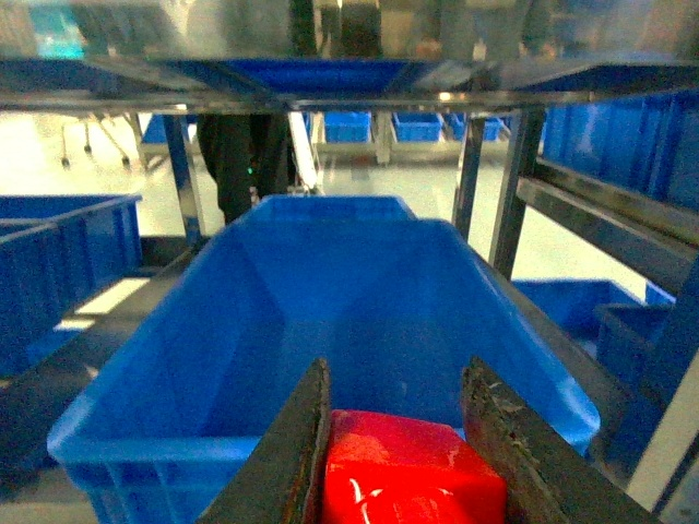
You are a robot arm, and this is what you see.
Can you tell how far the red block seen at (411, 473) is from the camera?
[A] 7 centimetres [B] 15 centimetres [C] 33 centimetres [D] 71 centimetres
A
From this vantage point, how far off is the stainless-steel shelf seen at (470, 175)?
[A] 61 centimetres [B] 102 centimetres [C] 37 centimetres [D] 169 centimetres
B
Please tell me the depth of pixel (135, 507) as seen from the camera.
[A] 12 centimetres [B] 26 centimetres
B
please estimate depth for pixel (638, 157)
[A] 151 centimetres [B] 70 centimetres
B
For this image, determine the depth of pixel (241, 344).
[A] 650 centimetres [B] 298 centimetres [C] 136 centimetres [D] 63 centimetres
D
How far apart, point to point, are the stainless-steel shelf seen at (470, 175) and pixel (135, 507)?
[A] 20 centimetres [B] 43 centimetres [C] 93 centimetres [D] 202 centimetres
C
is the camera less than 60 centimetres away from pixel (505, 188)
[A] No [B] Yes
A
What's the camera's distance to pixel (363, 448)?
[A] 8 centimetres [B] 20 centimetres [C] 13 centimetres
A
